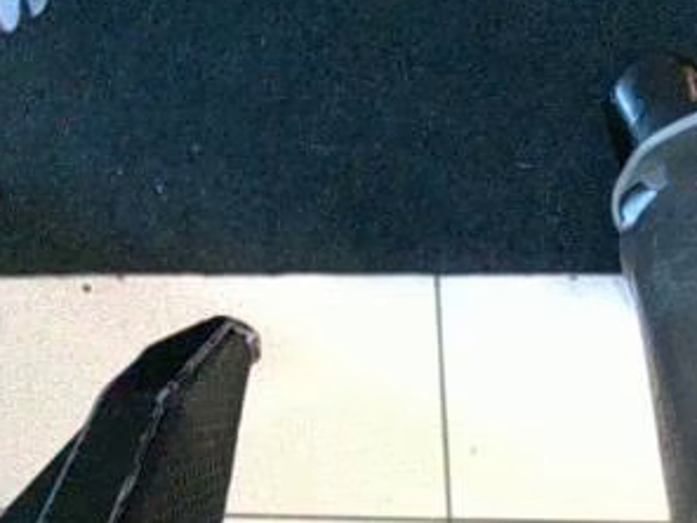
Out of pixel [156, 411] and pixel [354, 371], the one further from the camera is pixel [354, 371].
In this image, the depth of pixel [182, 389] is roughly 93 mm.
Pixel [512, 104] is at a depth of 588 mm.
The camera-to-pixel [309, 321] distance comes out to 657 mm.
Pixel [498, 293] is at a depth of 622 mm.
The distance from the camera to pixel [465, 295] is 628 mm.
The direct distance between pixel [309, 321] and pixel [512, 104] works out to 200 mm.
